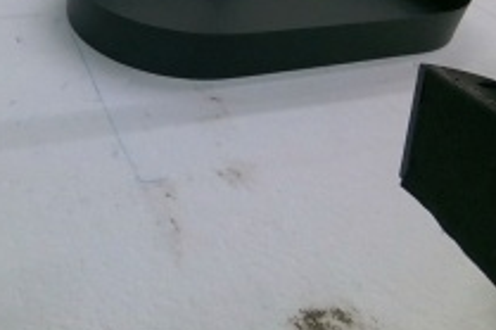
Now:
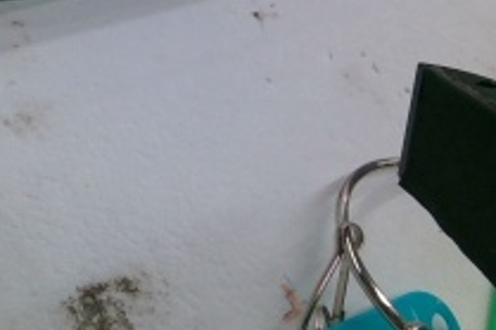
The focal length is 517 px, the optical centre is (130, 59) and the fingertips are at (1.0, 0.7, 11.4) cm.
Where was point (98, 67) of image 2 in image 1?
[288, 141]
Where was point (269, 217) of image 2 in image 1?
[459, 282]
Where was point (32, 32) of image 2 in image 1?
[228, 106]
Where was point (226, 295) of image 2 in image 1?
out of view
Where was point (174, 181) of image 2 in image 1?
[368, 239]
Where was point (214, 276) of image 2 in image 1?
[417, 322]
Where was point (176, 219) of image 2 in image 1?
[375, 270]
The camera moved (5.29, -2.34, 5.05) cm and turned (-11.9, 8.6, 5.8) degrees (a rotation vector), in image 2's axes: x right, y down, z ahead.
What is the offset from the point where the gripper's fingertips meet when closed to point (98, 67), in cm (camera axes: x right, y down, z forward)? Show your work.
Same point in image 1: (288, 141)
Lens distortion: small
Corrected for the turn = (288, 141) rotated by (11.9, -8.6, -5.8) degrees = (207, 20)
Disparity in x = 207 - 98 = 109 px
Pixels from centre = 207 - 130 = 77 px
Depth = (focal length * move right - pixels from centre * move ahead) / disparity = (517 * 5.29 - 77 * 5.05) / 109 = (2734.93 - 388.85) / 109 = 2346.08 / 109 = 21.5 cm
Right of the camera = (x - centre x) * depth / focal length = (98 - 130) * 21.5 / 517 = -1.3 cm
Down from the camera = (y - centre y) * depth / focal length = (67 - 59) * 21.5 / 517 = 0.3 cm
Offset = (right, down, depth) - fingertips = (-1.3, 0.3, 21.5) - (1.0, 0.7, 11.4) = (-2.3, -0.4, 10.1) cm
Between the fingers? no
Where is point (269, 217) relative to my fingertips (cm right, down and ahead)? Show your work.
Same point in image 1: (459, 282)
Lens distortion: small
Corrected for the turn = (459, 282) rotated by (11.9, -8.6, -5.8) degrees = (357, 126)
Disparity in y = 126 - 217 = -91 px
Pixels from centre = 126 - 59 = 67 px
Depth = (focal length * move down - pixels from centre * move ahead) / disparity = (517 * (-2.34) - 67 * 5.05) / (-91) = (-1209.78 - 338.35) / (-91) = -1548.13 / (-91) = 17.0 cm
Right of the camera = (x - centre x) * depth / focal length = (269 - 130) * 17.0 / 517 = 4.6 cm
Down from the camera = (y - centre y) * depth / focal length = (217 - 59) * 17.0 / 517 = 5.2 cm
Offset = (right, down, depth) - fingertips = (4.6, 5.2, 17.0) - (1.0, 0.7, 11.4) = (3.6, 4.5, 5.6) cm
Between the fingers? no
